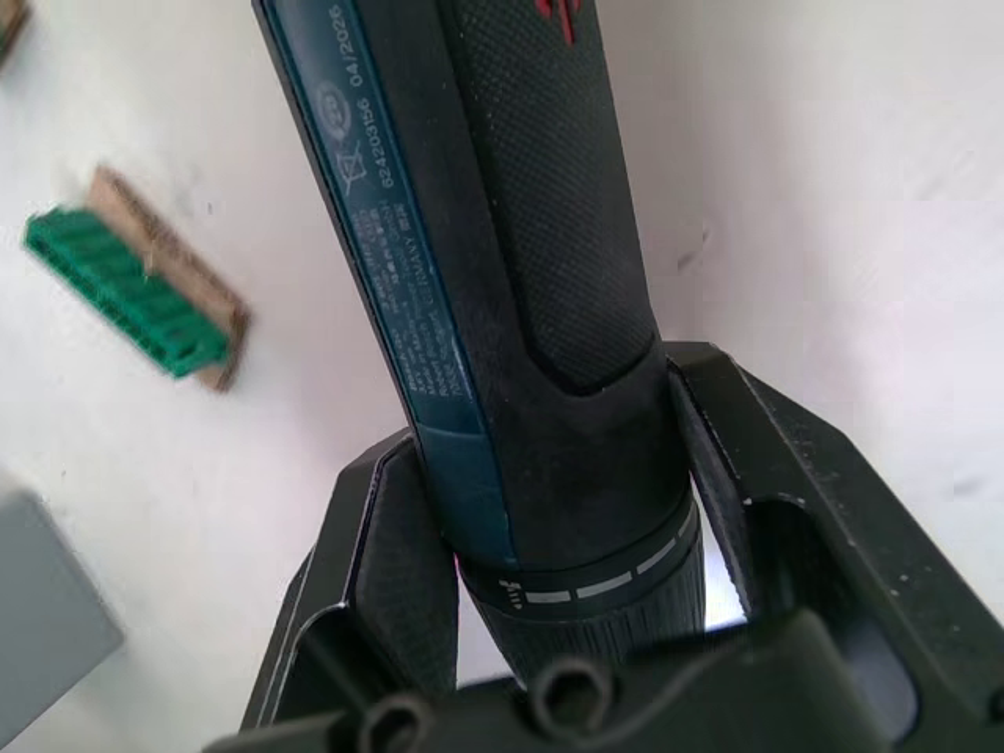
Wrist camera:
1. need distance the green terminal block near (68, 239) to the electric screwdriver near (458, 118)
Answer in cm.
I get 10.8 cm.
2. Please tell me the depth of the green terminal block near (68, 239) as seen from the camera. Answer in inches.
Somewhere near 4.9 in.
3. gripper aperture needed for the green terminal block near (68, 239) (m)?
That'd be about 0.012 m.
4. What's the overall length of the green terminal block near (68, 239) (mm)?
Estimated 46 mm.
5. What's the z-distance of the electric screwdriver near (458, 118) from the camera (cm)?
About 6.0 cm.
